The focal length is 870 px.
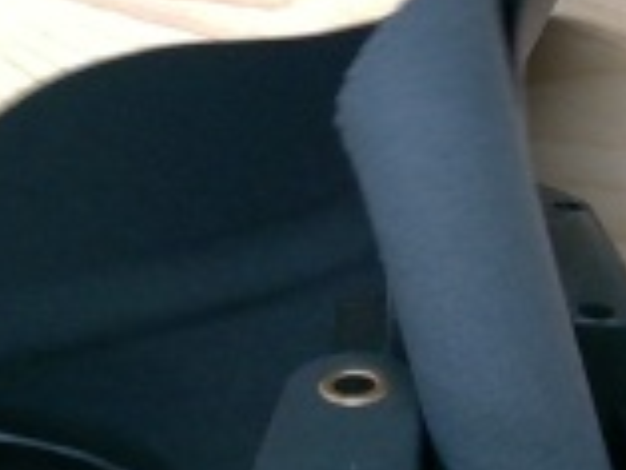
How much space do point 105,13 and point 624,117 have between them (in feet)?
0.580

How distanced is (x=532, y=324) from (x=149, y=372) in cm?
13.1

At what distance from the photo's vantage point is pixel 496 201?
76 mm

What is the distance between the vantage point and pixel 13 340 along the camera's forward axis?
20.4 cm

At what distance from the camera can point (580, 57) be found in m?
0.187

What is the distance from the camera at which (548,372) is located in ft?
0.231

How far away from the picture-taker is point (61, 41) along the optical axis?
28.6cm

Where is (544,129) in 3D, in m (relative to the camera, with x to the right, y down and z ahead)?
(0.049, -0.022, 0.180)

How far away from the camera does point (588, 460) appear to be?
2.71 inches

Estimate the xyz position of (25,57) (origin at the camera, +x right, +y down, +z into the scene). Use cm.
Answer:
(-9.1, -5.7, 29.0)

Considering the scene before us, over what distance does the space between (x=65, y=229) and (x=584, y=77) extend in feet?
0.409

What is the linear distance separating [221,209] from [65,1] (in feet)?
0.450

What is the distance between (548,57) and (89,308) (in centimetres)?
11.8

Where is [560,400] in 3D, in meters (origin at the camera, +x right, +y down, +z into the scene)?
(0.020, 0.014, 0.070)

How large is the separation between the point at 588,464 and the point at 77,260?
159mm

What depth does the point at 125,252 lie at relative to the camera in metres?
0.204

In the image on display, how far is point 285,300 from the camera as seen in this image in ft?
0.613

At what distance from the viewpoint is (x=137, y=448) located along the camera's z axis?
18.1cm
